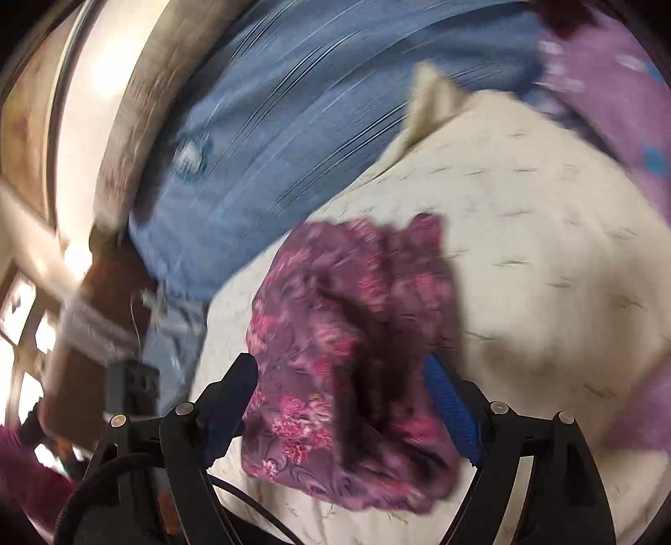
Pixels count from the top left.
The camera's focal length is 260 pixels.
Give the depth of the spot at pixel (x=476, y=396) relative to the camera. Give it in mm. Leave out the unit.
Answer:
72
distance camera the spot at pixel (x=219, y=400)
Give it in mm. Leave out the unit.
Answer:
77
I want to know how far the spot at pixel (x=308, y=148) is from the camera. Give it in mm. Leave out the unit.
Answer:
432
